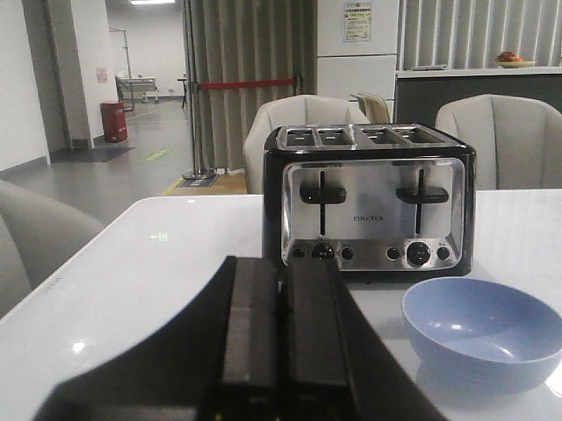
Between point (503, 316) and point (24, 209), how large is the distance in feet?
2.31

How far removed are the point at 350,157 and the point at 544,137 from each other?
1.15 m

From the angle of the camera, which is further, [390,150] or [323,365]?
[390,150]

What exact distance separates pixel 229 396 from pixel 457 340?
0.42m

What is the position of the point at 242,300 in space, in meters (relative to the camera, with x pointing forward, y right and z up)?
(0.095, -0.009, -0.024)

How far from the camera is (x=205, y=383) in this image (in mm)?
67

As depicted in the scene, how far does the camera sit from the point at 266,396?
0.235 feet

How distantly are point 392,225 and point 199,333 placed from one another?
46.5 centimetres

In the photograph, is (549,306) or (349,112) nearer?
(549,306)

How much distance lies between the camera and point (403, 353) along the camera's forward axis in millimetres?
424

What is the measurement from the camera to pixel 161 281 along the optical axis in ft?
1.89

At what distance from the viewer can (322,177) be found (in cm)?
50.7

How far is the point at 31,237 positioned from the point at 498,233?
758 millimetres

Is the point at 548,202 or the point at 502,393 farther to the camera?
the point at 548,202

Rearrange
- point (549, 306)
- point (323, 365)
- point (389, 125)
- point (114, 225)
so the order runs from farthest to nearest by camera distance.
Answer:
1. point (114, 225)
2. point (389, 125)
3. point (549, 306)
4. point (323, 365)

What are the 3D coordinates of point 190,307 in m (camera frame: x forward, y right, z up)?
(0.091, -0.019, -0.024)

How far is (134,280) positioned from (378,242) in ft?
1.07

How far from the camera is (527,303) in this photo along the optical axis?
409mm

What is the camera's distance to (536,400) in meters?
0.36

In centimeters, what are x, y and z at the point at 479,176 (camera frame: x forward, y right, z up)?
(139.0, 63.6, 4.6)

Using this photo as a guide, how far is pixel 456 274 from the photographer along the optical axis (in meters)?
0.53

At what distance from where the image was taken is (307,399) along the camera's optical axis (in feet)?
0.23

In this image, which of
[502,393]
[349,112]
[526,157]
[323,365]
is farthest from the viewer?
[349,112]
